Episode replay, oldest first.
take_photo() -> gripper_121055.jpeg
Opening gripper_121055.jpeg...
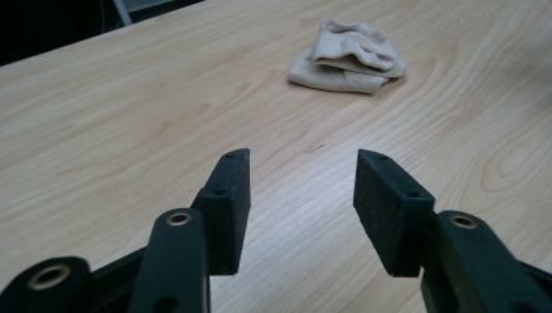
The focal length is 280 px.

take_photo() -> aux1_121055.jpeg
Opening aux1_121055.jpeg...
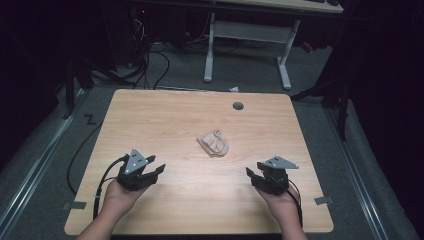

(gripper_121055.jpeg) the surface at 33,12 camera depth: 114 cm
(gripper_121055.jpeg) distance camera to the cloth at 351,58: 27 cm
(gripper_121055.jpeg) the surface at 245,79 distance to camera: 31 cm
